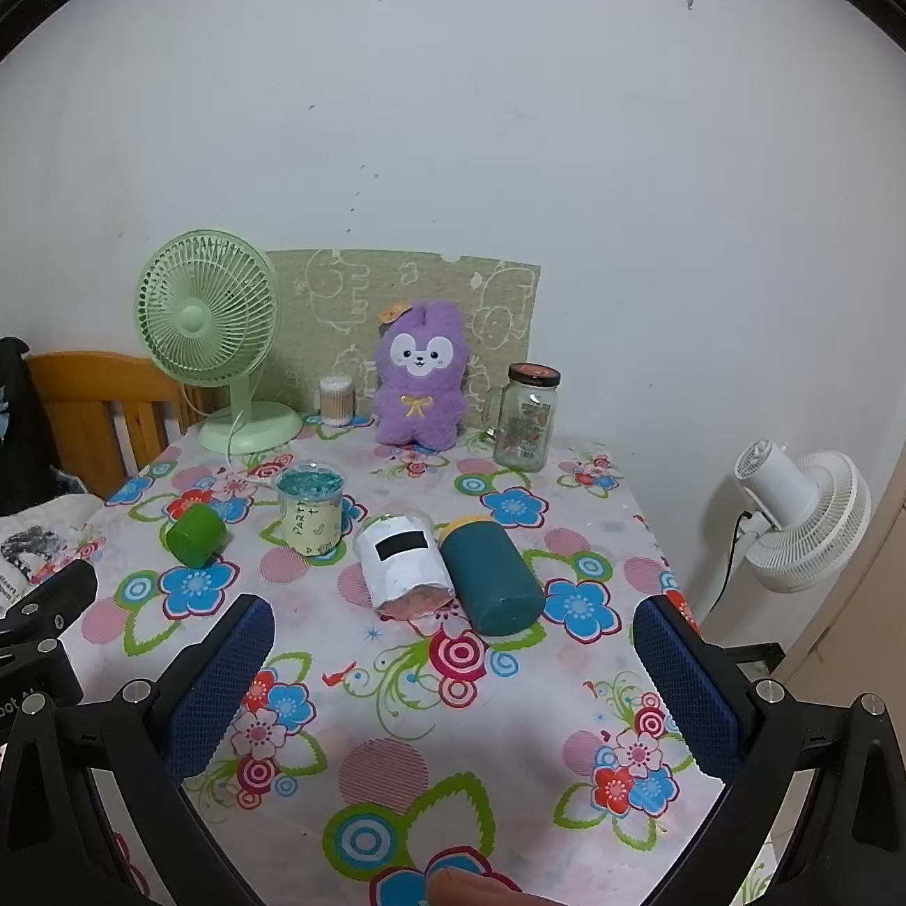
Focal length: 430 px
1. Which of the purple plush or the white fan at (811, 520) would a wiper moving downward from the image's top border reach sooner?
the purple plush
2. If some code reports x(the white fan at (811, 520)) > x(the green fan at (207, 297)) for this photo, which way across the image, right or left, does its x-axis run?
right
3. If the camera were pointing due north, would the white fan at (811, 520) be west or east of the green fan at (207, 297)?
east
